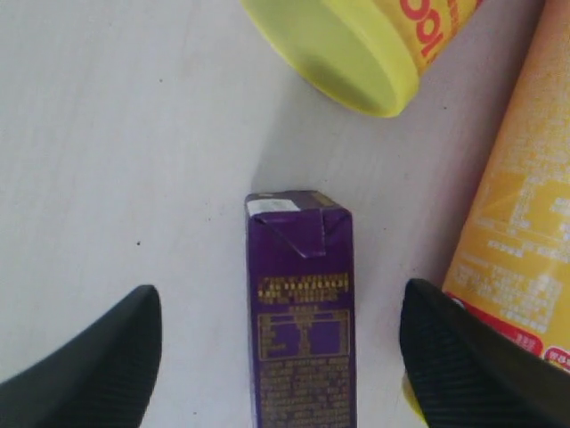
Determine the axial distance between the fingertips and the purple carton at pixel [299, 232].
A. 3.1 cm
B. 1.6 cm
B
